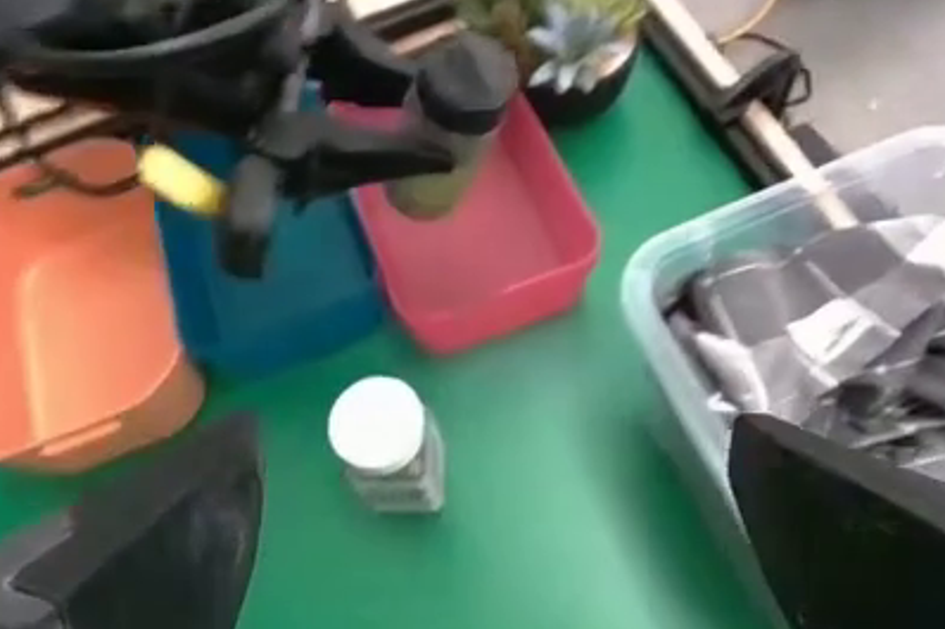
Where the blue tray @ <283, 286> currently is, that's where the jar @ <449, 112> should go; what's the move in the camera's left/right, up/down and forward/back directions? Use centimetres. Left: 11.1 centimetres, down: 7.2 centimetres, forward: 19.2 centimetres.
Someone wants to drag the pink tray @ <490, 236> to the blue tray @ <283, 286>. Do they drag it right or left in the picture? Left.
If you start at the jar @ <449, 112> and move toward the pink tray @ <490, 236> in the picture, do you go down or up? Down.
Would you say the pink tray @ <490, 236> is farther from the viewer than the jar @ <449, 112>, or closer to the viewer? Farther.
